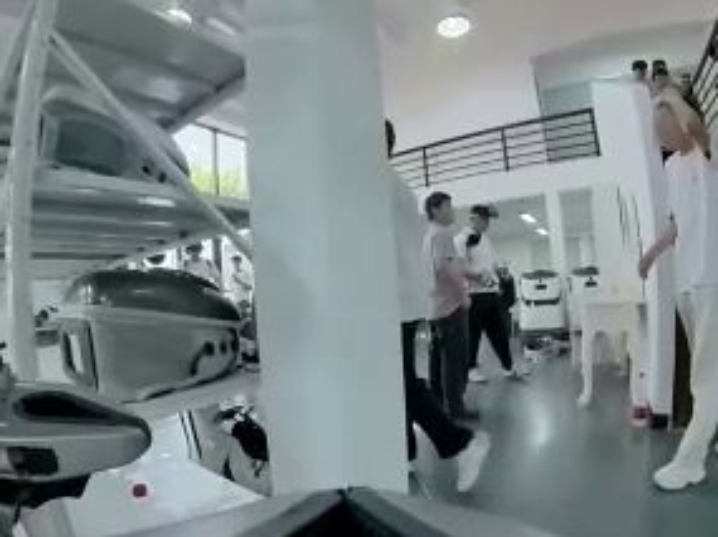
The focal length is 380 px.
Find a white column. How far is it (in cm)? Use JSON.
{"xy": [316, 122], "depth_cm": 67.3}
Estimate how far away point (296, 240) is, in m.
0.723
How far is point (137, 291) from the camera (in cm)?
70.1
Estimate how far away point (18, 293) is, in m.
0.447
